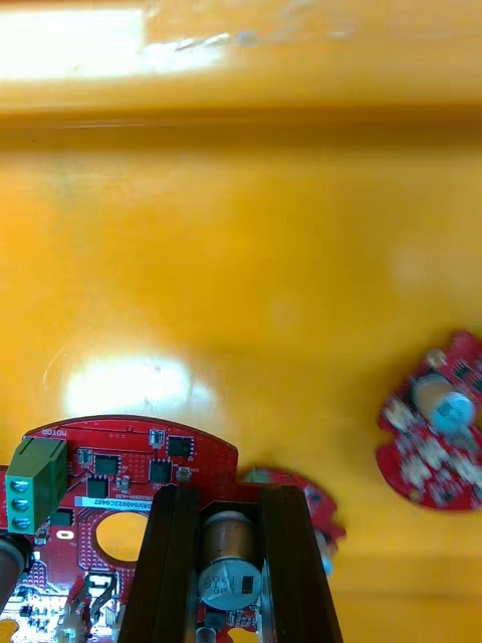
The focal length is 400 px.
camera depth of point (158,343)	16.2 cm
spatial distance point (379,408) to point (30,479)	13.7 cm
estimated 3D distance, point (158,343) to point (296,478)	9.9 cm
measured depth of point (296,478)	19.5 cm
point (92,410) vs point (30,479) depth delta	8.6 cm
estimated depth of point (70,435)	10.8 cm
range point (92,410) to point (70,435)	7.6 cm
